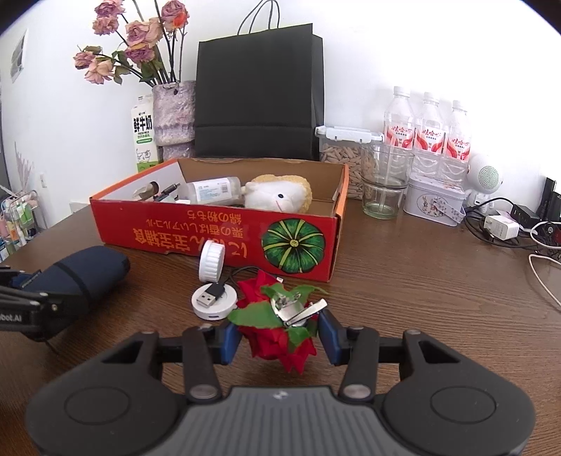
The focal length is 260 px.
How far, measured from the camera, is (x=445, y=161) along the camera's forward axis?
1.349 ft

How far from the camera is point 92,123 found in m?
0.716

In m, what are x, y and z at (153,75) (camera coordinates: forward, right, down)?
(0.446, -0.296, -0.411)

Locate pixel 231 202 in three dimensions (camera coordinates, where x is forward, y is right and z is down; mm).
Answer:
(393, -77, -79)

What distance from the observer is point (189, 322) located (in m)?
0.207

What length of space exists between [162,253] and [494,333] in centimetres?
37.6

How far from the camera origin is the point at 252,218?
0.772ft

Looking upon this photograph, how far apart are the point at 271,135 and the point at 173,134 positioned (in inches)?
9.11

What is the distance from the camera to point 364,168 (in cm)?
37.4

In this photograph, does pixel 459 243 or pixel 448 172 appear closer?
pixel 459 243

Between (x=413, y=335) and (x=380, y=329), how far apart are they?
0.128 meters

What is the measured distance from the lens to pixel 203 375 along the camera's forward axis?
0.063 meters

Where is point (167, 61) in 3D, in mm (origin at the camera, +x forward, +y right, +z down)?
(438, -263, -444)

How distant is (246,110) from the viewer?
442 millimetres

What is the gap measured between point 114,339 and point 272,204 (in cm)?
22.1

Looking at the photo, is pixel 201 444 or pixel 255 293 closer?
pixel 201 444

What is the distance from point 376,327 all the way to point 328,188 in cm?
28.3

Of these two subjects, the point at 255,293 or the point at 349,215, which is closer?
the point at 255,293

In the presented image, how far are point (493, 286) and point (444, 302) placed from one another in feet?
0.313

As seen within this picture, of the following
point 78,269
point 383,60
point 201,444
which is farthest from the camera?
point 383,60

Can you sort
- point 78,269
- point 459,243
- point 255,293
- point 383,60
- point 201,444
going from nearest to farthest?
point 201,444, point 255,293, point 78,269, point 459,243, point 383,60

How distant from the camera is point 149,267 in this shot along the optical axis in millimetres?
276

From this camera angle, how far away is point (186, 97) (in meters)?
0.472
